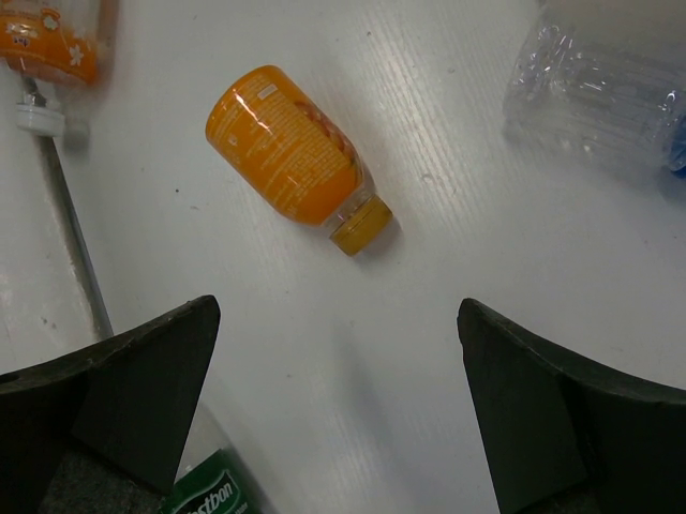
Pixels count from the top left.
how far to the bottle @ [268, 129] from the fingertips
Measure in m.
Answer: around 0.126 m
